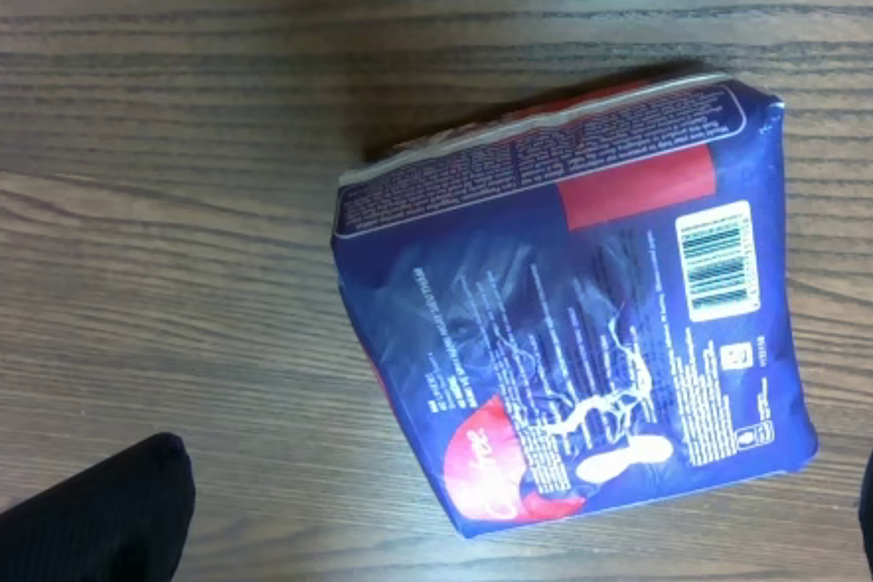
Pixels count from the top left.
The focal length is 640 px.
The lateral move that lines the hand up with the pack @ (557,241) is 1.2 centimetres to the right.
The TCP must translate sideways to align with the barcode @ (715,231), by 5.1 centimetres to the right.
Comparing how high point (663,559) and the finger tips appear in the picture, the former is lower.
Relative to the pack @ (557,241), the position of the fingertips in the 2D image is lower.
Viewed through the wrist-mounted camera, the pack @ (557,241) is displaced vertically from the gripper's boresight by 0.2 centimetres up.
